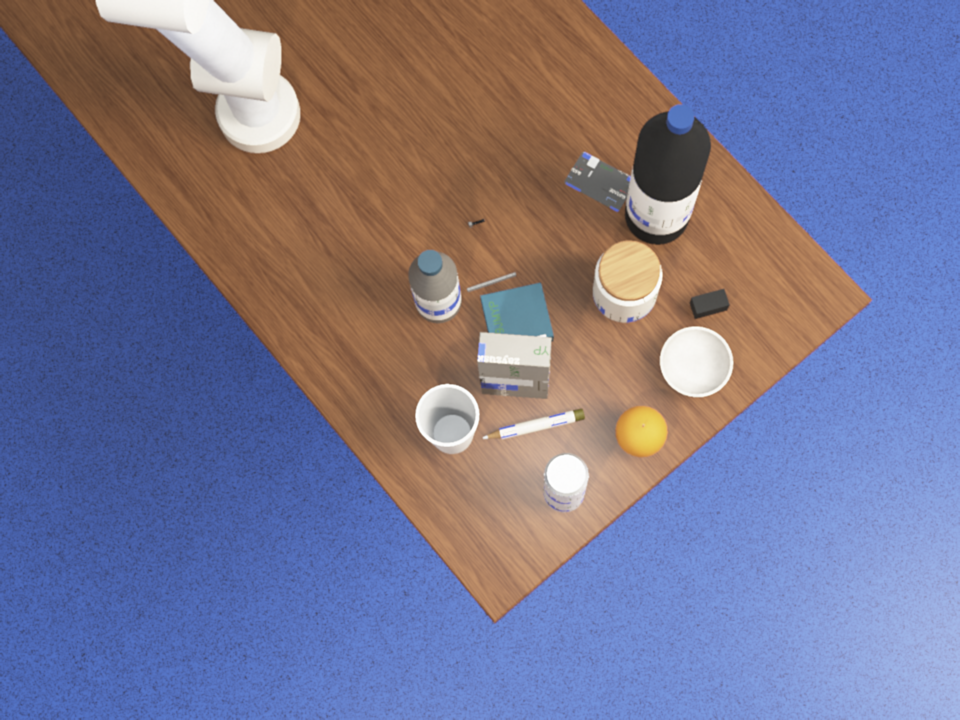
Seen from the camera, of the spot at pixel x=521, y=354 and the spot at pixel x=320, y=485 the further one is the spot at pixel x=320, y=485.
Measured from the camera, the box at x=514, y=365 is 5 feet away.
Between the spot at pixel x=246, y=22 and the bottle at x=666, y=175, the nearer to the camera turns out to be the bottle at x=666, y=175.
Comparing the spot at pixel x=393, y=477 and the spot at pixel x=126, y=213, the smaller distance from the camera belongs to the spot at pixel x=393, y=477.
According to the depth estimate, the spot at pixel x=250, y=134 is 6 feet from the camera.
